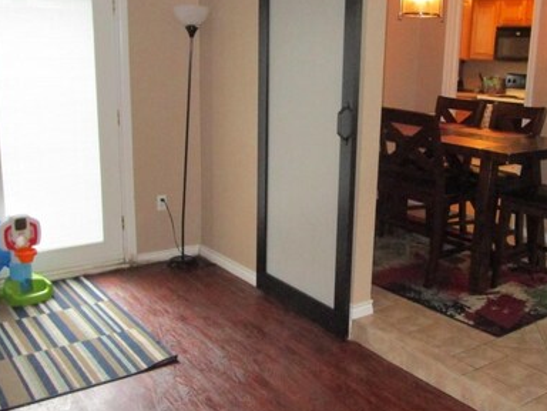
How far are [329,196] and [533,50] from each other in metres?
2.31

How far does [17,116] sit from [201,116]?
1.16m

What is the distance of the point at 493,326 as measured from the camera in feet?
10.2

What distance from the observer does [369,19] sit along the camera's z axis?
2.90 meters

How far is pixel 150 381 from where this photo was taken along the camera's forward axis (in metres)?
2.91

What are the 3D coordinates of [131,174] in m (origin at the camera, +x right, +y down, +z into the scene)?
(-0.93, -0.20, 4.23)

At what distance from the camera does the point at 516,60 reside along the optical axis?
21.8ft

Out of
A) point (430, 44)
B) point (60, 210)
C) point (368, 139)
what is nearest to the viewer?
point (368, 139)

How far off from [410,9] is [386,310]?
1.93 m

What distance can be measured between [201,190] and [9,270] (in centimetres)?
134

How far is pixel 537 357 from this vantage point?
2.79m

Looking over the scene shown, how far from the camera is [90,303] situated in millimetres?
3783

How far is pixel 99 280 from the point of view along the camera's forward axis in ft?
13.6

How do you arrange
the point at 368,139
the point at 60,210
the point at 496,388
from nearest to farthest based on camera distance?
the point at 496,388 < the point at 368,139 < the point at 60,210

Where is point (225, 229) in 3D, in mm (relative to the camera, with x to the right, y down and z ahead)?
(-318, 158, 4286)

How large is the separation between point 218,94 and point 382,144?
1164mm

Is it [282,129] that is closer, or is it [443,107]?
[282,129]

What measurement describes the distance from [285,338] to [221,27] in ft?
6.61

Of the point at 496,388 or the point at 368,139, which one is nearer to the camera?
the point at 496,388

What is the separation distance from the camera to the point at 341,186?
10.3 ft

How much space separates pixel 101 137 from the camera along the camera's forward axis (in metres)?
4.09

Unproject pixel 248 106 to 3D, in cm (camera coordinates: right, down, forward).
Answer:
(-15, -61, 385)
